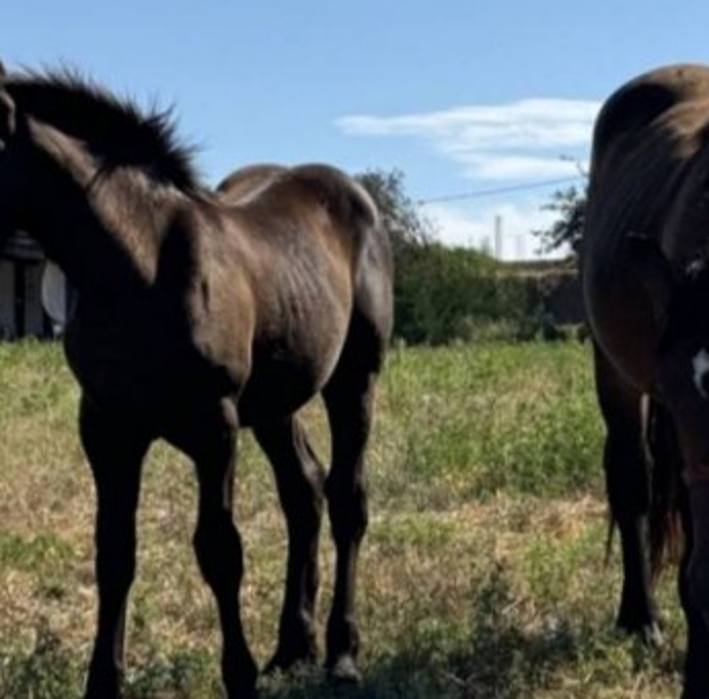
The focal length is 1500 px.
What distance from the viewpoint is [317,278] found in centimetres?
558

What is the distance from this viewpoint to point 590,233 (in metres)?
6.50

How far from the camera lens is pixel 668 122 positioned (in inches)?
254

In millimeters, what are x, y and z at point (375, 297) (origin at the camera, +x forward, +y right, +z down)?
(6083, 84, -213)

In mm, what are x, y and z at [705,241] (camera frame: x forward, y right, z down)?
(4261, 1002, -308)

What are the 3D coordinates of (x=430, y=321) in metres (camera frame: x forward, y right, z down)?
(32.25, 1.64, -0.60)

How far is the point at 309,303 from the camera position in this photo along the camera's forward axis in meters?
5.45

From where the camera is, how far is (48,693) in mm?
5077

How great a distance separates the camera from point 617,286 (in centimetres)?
551

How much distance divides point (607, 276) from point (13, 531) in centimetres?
356

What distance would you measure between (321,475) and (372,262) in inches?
35.6

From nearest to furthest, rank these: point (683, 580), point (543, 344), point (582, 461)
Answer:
point (683, 580) → point (582, 461) → point (543, 344)

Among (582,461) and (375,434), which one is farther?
(375,434)

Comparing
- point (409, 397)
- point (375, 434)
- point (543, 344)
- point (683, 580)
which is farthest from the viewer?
point (543, 344)

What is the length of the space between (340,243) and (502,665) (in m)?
1.76

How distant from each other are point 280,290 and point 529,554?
210 centimetres

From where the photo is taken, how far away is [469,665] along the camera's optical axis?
17.9 ft

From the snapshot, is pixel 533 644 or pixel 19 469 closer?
pixel 533 644

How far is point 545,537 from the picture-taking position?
750 cm

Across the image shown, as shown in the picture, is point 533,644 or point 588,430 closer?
point 533,644

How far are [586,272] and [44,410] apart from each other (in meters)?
6.79

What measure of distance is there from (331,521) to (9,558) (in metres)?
1.90

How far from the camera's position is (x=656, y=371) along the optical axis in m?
4.15
